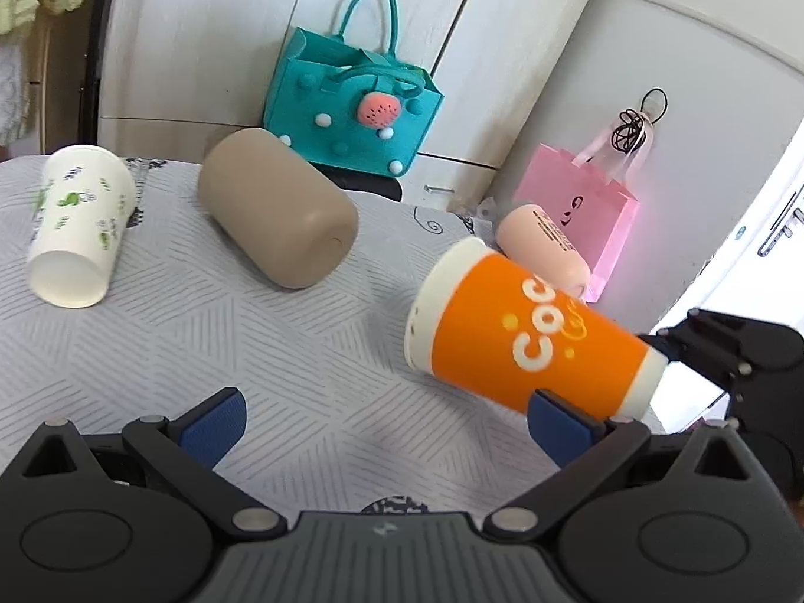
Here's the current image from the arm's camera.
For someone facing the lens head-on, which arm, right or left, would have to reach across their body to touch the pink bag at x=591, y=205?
right
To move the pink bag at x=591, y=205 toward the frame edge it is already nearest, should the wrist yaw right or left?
left
